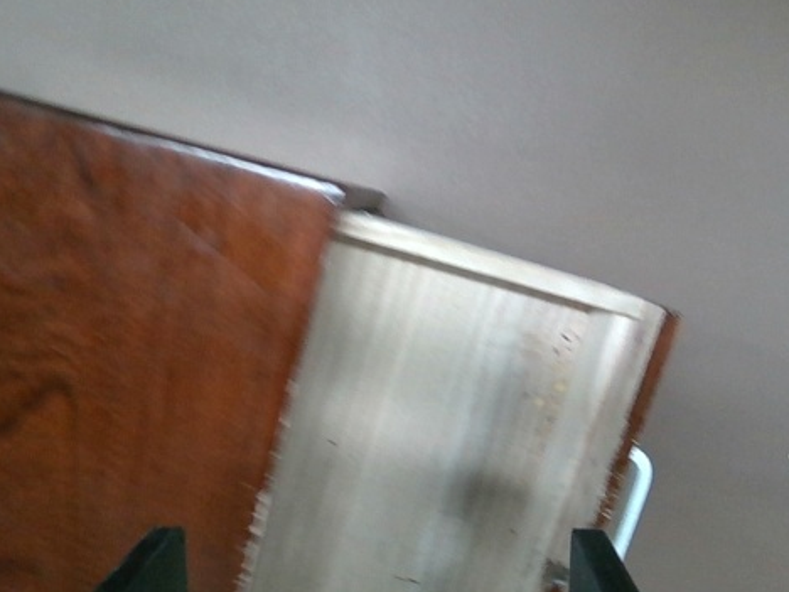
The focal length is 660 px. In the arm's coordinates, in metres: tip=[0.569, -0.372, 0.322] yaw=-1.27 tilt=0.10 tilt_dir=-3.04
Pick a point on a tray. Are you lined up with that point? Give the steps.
Tray: pixel (450, 468)
Where the gripper would land: (410, 346)
Error right in the picture ~ 0.023 m
Error up in the picture ~ -0.075 m
Picture right, in the arm's axes = (cos(yaw), sin(yaw)) = (cos(-1.27), sin(-1.27)) = (0.296, -0.955)
Picture up, in the arm's axes = (-sin(yaw), cos(yaw)) = (0.955, 0.296)
Move = error right * picture right + error up * picture up = 0.023 * (0.296, -0.955) + (-0.075) * (0.955, 0.296) = (-0.065, -0.044) m
Goal = tip + move = (0.569, -0.372) + (-0.065, -0.044) = (0.504, -0.416) m
Distance to move = sqrt((-0.065)**2 + (-0.044)**2) = 0.078 m
Lined up (within 0.02 m)? 0.078 >= 0.02, so no
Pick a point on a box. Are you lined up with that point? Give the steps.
Box: pixel (81, 366)
Where the gripper would land: (410, 346)
Error right in the picture ~ -0.141 m
Error up in the picture ~ 0.015 m, after correcting for the viewing angle (in raw pixels, the point is below the landing spot)
Picture right, in the arm's axes = (cos(yaw), sin(yaw)) = (cos(-1.27), sin(-1.27)) = (0.296, -0.955)
Picture up, in the arm's axes = (-sin(yaw), cos(yaw)) = (0.955, 0.296)
Move = error right * picture right + error up * picture up = -0.141 * (0.296, -0.955) + 0.015 * (0.955, 0.296) = (-0.027, 0.139) m
Goal = tip + move = (0.569, -0.372) + (-0.027, 0.139) = (0.542, -0.233) m
Distance to move = sqrt((-0.027)**2 + 0.139**2) = 0.142 m
Lined up (within 0.02 m)? 0.142 >= 0.02, so no
